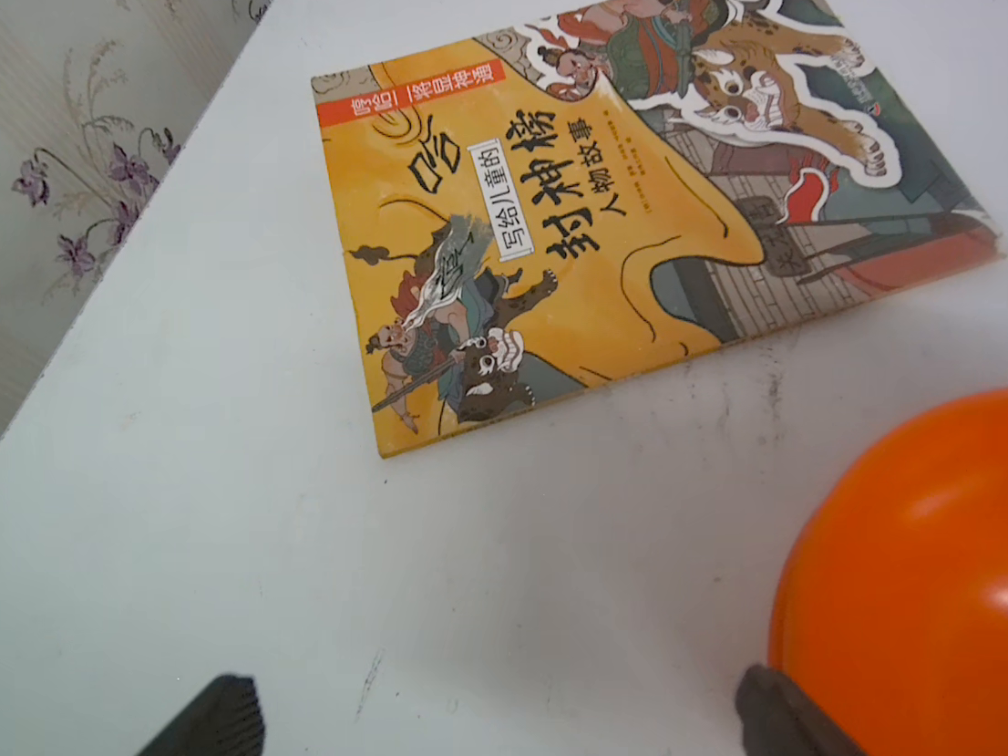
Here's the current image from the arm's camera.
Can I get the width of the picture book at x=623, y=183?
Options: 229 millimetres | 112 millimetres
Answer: 229 millimetres
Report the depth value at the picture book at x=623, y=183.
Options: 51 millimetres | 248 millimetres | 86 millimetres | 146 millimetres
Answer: 248 millimetres
